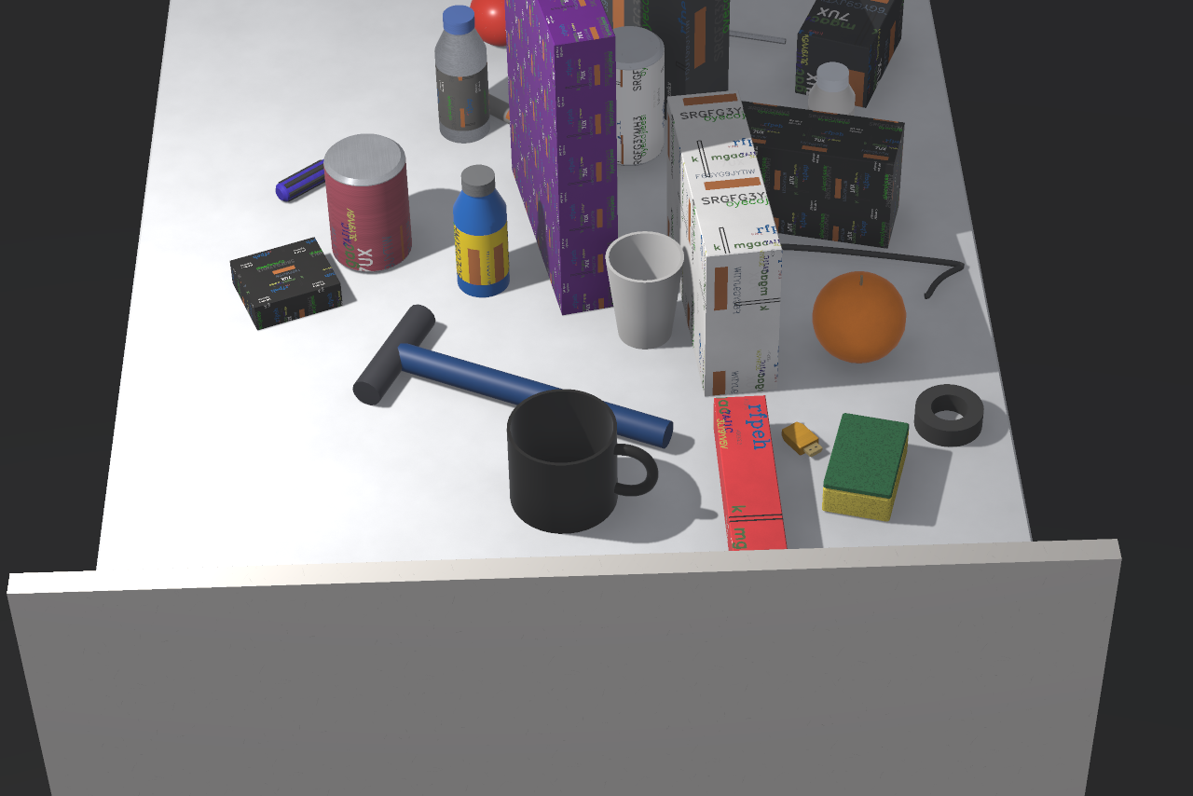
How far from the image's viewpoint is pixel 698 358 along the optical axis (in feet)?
8.48

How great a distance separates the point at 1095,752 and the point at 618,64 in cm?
120.0

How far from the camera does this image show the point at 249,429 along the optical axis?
2549 mm

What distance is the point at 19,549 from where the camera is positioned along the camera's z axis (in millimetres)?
3753

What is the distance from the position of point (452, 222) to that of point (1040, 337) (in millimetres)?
1473

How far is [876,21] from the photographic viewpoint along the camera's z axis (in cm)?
284.6

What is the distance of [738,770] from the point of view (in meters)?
2.25

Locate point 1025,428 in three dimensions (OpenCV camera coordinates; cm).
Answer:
(56.8, 4.0, 388.9)

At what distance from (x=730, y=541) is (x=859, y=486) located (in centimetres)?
12.1

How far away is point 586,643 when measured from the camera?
2.15 meters

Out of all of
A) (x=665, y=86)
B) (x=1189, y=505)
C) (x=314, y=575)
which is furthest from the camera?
(x=1189, y=505)

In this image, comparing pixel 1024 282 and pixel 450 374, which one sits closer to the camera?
pixel 450 374

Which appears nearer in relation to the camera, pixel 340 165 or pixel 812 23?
pixel 340 165

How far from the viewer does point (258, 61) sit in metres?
2.93

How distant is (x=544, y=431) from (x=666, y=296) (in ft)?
0.58

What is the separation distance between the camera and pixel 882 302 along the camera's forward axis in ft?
8.37

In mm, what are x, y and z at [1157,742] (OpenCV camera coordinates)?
(667, 410, 3495)
